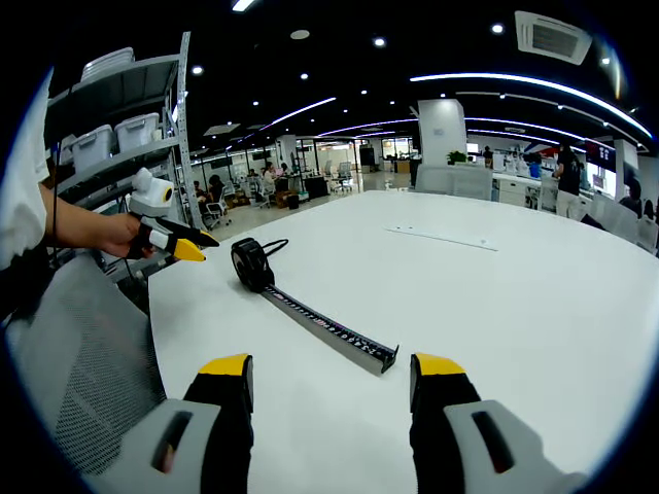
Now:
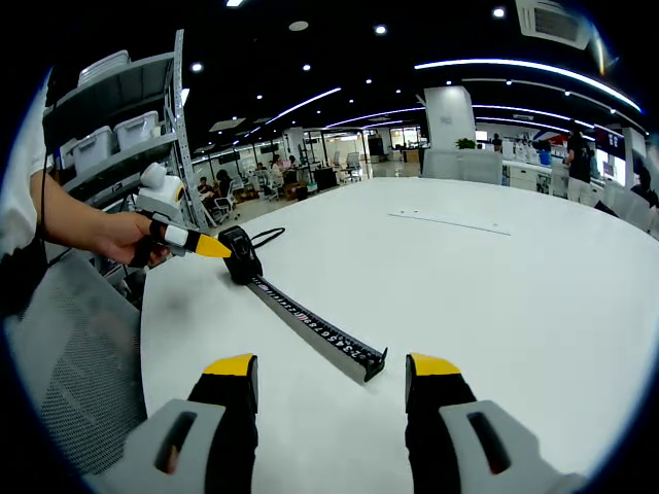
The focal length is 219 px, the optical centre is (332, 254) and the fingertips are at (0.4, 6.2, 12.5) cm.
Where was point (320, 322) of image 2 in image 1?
[338, 327]
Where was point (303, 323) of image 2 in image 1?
[322, 328]
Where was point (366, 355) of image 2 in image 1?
[381, 352]
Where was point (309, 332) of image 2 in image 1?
[329, 336]
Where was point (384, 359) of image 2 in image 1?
[396, 355]
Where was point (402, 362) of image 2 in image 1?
[408, 361]
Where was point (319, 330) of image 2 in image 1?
[338, 334]
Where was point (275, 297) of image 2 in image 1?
[292, 306]
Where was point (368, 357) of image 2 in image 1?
[383, 354]
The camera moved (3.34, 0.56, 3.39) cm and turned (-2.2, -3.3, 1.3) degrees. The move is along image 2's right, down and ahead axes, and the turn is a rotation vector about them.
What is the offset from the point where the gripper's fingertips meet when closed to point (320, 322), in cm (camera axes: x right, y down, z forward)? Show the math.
Same point in image 1: (338, 327)
Lens distortion: small
With the camera's turn undone = (338, 327) rotated by (2.2, 3.3, -1.3) degrees = (352, 318)
Disparity in x = 352 - 320 = 32 px
Pixels from centre = 352 - 332 = 20 px
Depth = (focal length * move right - pixels from centre * move ahead) / disparity = (219 * 3.34 - 20 * 3.39) / 32 = (731.46 - 67.8) / 32 = 663.66 / 32 = 20.7 cm
Right of the camera ≈ -1.2 cm
Down from the camera ≈ 6.7 cm
From the fingertips = (right, down, depth) - fingertips = (-1.2, 6.7, 20.7) - (0.4, 6.2, 12.5) = (-1.6, 0.5, 8.2) cm
Between the fingers? no
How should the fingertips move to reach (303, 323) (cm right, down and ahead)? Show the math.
Same point in image 1: (322, 328)
Lens distortion: small
With the camera's turn undone = (322, 328) rotated by (2.2, 3.3, -1.3) degrees = (336, 319)
Disparity in x = 336 - 303 = 33 px
Pixels from centre = 336 - 332 = 4 px
Depth = (focal length * move right - pixels from centre * move ahead) / disparity = (219 * 3.34 - 4 * 3.39) / 33 = (731.46 - 13.56) / 33 = 717.9 / 33 = 21.8 cm
Right of the camera ≈ -3.1 cm
Down from the camera ≈ 7.1 cm
From the fingertips = (right, down, depth) - fingertips = (-3.1, 7.1, 21.8) - (0.4, 6.2, 12.5) = (-3.5, 0.9, 9.3) cm
Between the fingers? no
